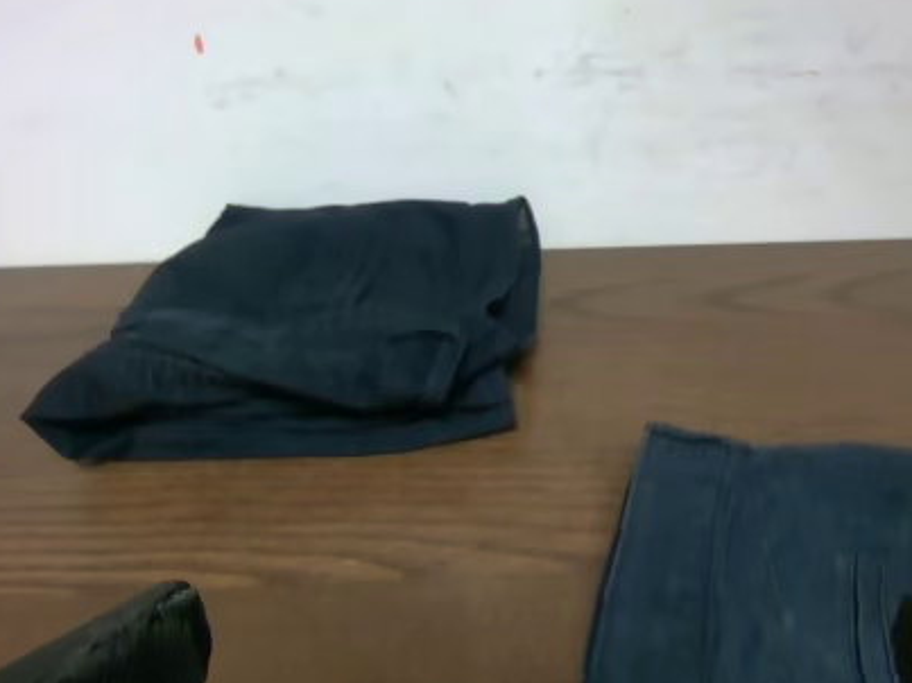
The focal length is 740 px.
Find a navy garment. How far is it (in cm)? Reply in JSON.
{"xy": [779, 541], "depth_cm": 32.1}
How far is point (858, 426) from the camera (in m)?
0.41
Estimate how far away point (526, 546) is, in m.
0.33
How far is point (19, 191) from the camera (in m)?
0.56
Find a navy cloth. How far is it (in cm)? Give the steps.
Pixel: (320, 338)
Opposite edges: (111, 335), (535, 323)
Apparent size = √((535 − 111)² + (335 − 323)²) = 424 px
Real size ≈ 23.5 cm
Distance = focal length × real size / apparent size = 740 × 23.5 / 424 = 41.0 cm
